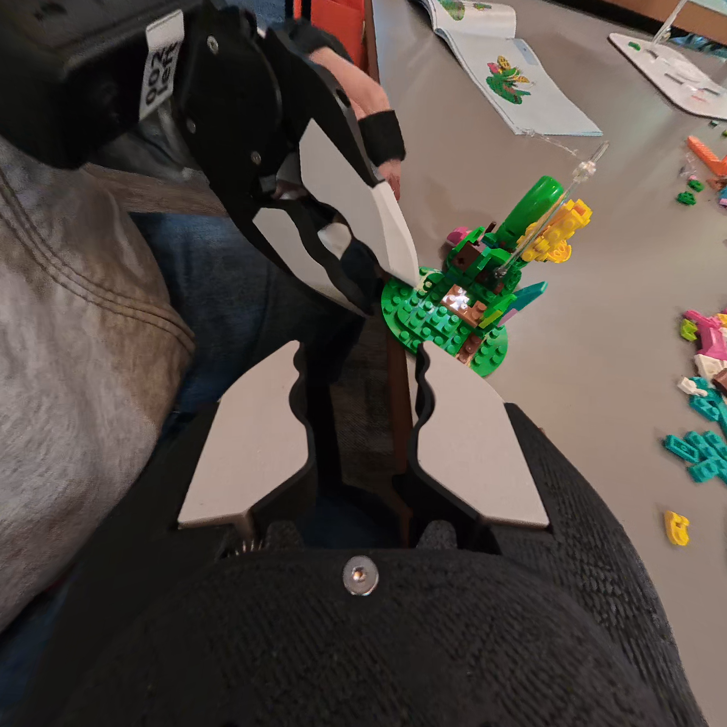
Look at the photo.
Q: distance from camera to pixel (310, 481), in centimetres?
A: around 7.5 cm
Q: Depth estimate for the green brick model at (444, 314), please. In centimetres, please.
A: around 16.8 cm
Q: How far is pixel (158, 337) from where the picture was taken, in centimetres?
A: around 19.8 cm
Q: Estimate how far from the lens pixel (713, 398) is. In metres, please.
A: around 0.193 m
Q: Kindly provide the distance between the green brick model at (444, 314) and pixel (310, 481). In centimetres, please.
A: around 12.3 cm
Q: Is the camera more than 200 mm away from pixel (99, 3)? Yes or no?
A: no
